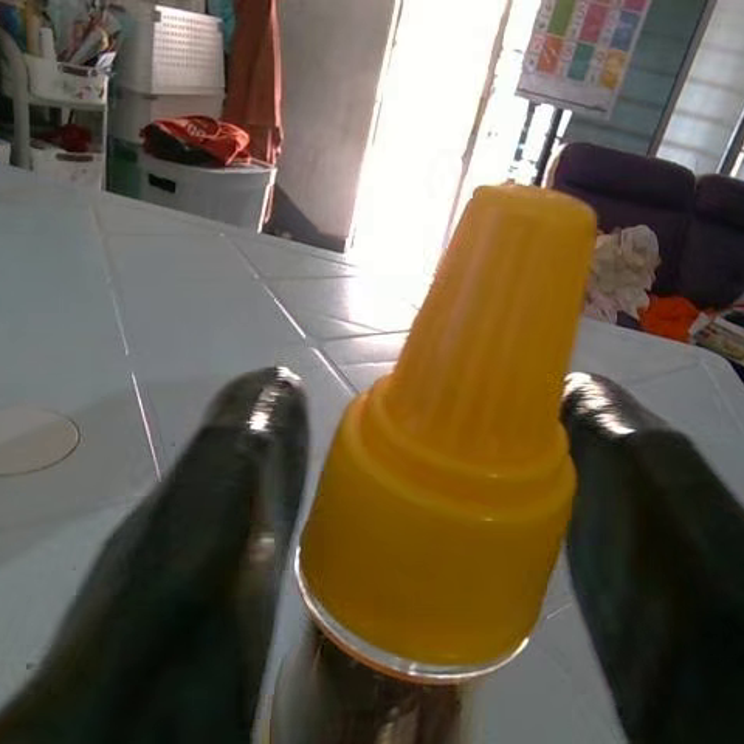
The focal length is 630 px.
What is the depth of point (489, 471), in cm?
6.4
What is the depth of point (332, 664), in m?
0.079
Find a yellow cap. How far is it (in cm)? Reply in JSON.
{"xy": [459, 450], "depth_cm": 6.5}
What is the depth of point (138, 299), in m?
0.399
